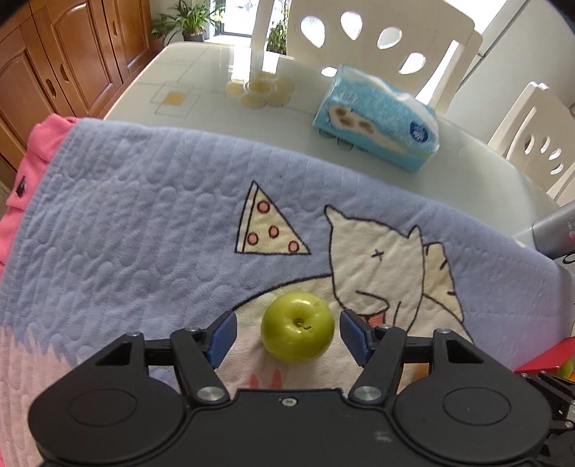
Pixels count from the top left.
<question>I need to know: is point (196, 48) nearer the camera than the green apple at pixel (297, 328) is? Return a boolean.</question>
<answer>False</answer>
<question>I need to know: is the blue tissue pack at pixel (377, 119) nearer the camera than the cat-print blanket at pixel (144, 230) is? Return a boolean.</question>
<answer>False</answer>
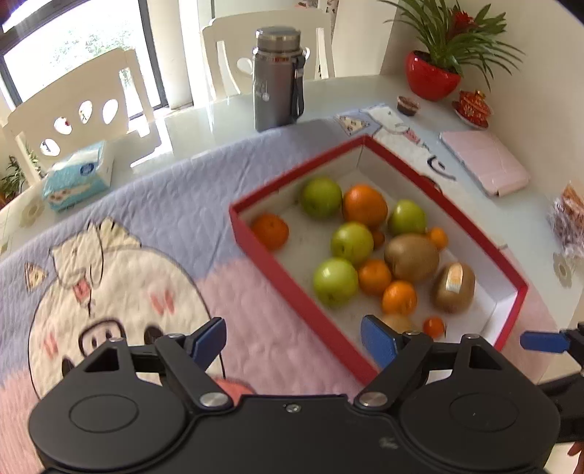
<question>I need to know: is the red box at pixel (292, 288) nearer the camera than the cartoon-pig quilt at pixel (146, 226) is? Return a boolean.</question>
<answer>True</answer>
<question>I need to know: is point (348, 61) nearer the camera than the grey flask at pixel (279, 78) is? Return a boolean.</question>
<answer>False</answer>
